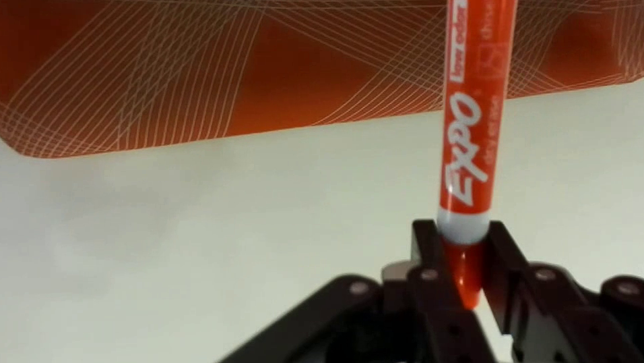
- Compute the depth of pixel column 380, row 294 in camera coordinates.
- 11.8cm
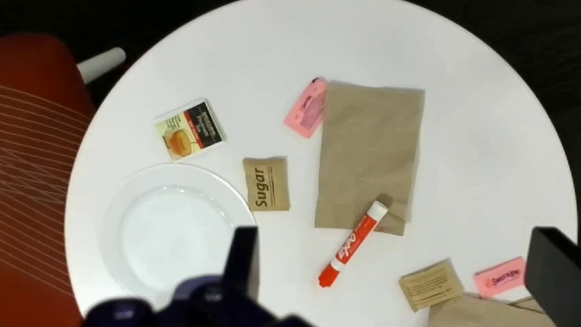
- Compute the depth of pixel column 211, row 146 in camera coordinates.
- 55.7cm
